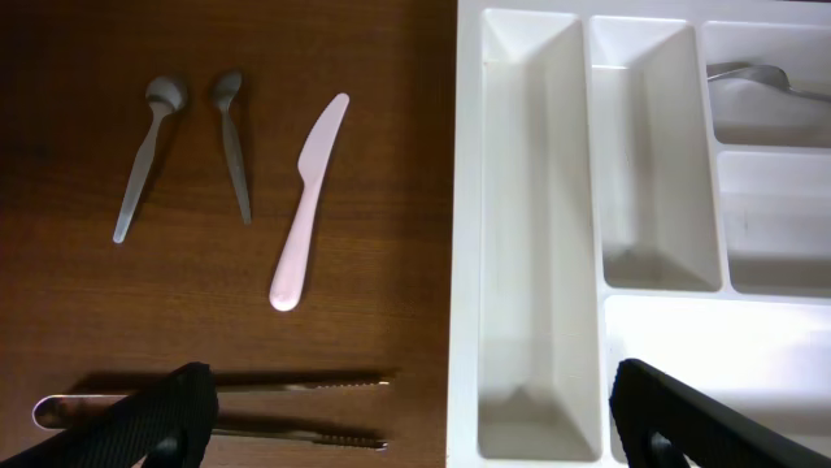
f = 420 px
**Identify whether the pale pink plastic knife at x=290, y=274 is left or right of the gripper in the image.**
left

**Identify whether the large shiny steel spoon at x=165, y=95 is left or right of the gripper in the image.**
left

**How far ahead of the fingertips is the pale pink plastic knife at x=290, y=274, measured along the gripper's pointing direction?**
roughly 18.7 cm

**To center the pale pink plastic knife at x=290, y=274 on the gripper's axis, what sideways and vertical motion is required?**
left: 8.9 cm, then down: 8.6 cm

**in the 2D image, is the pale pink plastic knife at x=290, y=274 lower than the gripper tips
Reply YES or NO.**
NO

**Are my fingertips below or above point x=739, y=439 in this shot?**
above

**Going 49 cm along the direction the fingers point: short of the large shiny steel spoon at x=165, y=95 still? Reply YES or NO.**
NO

